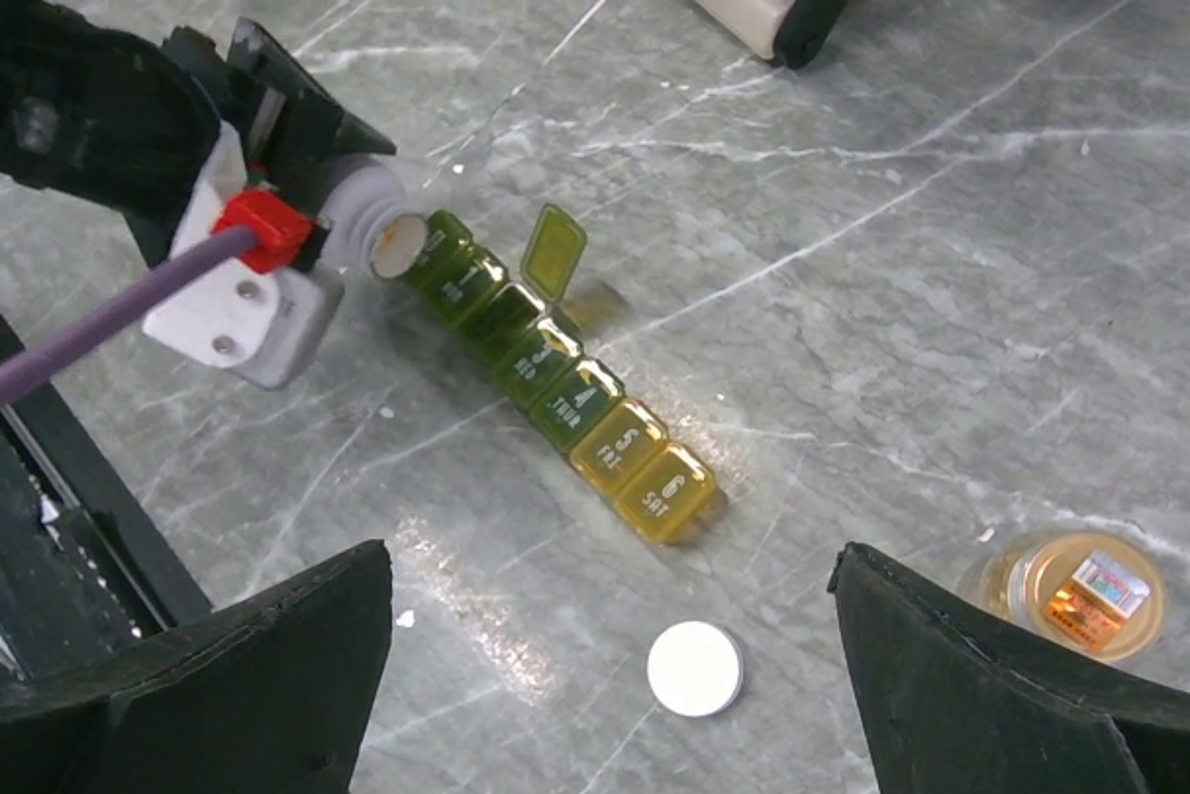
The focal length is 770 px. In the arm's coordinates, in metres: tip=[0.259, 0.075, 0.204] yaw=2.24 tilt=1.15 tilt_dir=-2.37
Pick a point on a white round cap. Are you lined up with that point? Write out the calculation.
White round cap: pixel (694, 657)
Going straight down, the gripper lands at: (734, 626)
Gap right in the picture ≈ -0.016 m
Gap up in the picture ≈ -0.014 m
Picture right, in the arm's axes = (cos(yaw), sin(yaw)) = (cos(2.24), sin(2.24)) = (-0.620, 0.784)
Picture up, in the arm's axes = (-sin(yaw), cos(yaw)) = (-0.784, -0.620)
Move = gap right * picture right + gap up * picture up = -0.016 * (-0.620, 0.784) + (-0.014) * (-0.784, -0.620) = (0.021, -0.004) m
Target = tip + move = (0.259, 0.075) + (0.021, -0.004) = (0.280, 0.071) m
Distance to move = sqrt(0.021^2 + (-0.004)^2) = 0.021 m
Lined up (within 0.02 m)? 0.021 >= 0.02, so no
